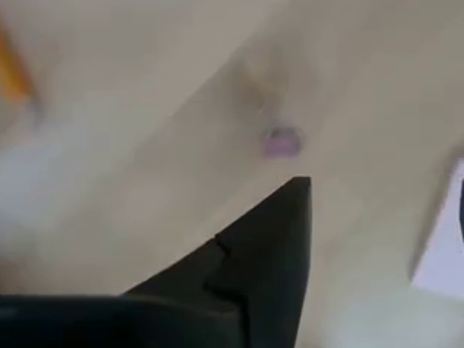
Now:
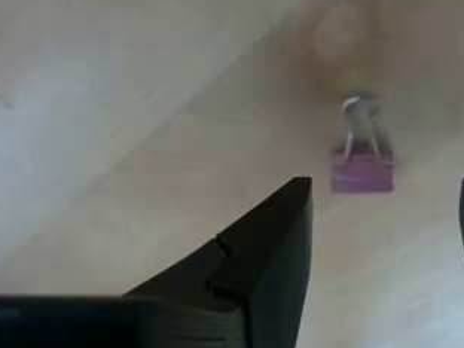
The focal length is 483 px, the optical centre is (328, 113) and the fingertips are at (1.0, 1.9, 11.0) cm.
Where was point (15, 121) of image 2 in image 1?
[72, 130]
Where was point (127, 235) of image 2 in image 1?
[128, 214]
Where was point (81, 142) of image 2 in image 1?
[109, 141]
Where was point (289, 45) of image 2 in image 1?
[230, 77]
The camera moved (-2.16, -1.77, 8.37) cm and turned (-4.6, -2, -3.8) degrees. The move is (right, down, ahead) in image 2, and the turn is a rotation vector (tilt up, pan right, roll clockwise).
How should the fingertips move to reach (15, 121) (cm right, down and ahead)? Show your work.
Match in image 1: (72, 130)
Lens distortion: small
With the camera's turn undone = (72, 130) rotated by (4.6, 2, 3.8) degrees = (93, 75)
Disparity in x = 93 − 15 = 78 px
Pixels from centre = 93 − 328 = -235 px
Depth = (focal length × move right − pixels from centre × move ahead) / disparity = (483 × (-2.16) − (-235) × 8.37) / 78 = (-1043.28 − (-1966.95)) / 78 = 923.67 / 78 = 11.8 cm
Right of the camera = (x − centre x) × depth / focal length = (15 − 328) × 11.8 / 483 = -7.6 cm
Down from the camera = (y − centre y) × depth / focal length = (121 − 113) × 11.8 / 483 = 0.2 cm
Offset = (right, down, depth) − fingertips = (-7.6, 0.2, 11.8) − (1.0, 1.9, 11.0) = (-8.6, -1.7, 0.8) cm
If I closed now, would that point be between the fingertips? no
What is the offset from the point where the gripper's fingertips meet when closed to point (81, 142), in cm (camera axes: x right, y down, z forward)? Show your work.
Match in image 1: (109, 141)
Lens distortion: small
With the camera's turn undone = (109, 141) rotated by (4.6, 2, 3.8) degrees = (129, 88)
Disparity in y = 88 − 142 = -54 px
Pixels from centre = 88 − 113 = -25 px
Depth = (focal length × move down − pixels from centre × move ahead) / disparity = (483 × (-1.77) − (-25) × 8.37) / (-54) = (-854.91 − (-209.25)) / (-54) = -645.66 / (-54) = 12.0 cm
Right of the camera = (x − centre x) × depth / focal length = (81 − 328) × 12.0 / 483 = -6.1 cm
Down from the camera = (y − centre y) × depth / focal length = (142 − 113) × 12.0 / 483 = 0.7 cm
Offset = (right, down, depth) − fingertips = (-6.1, 0.7, 12.0) − (1.0, 1.9, 11.0) = (-7.1, -1.2, 1.0) cm
If I closed now, would that point be between the fingertips? no
